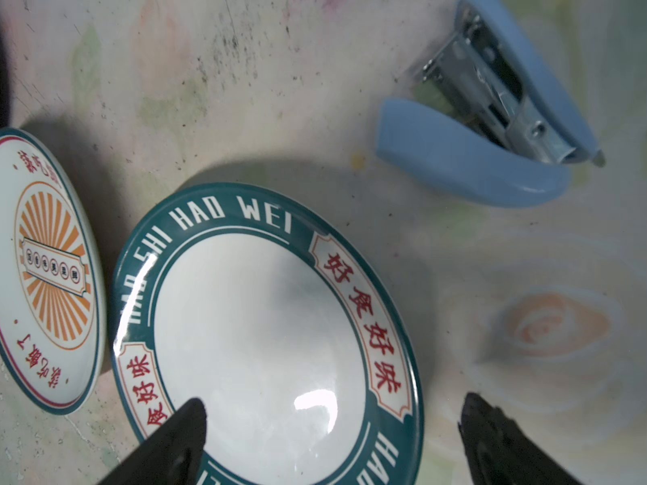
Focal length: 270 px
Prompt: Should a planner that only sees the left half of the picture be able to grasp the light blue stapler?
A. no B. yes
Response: A

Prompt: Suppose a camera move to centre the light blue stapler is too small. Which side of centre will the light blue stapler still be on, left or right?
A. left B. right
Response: B

